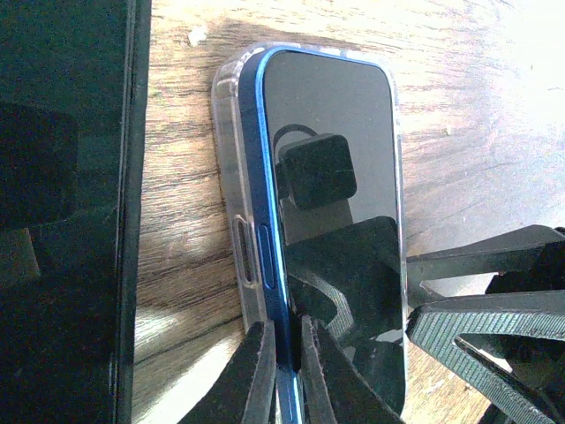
> From the wrist cam's point of view, where is the phone at x=309, y=147 relative to the gripper's aim, horizontally and vertically?
Options: right by 0.2 inches, down by 1.9 inches | right by 0.2 inches, up by 1.9 inches
right by 0.2 inches, up by 1.9 inches
> how far do I still have to push forward to be even with the phone at x=309, y=147
Options: 1.6 inches | 3.2 inches | 0.8 inches | 0.4 inches
0.8 inches
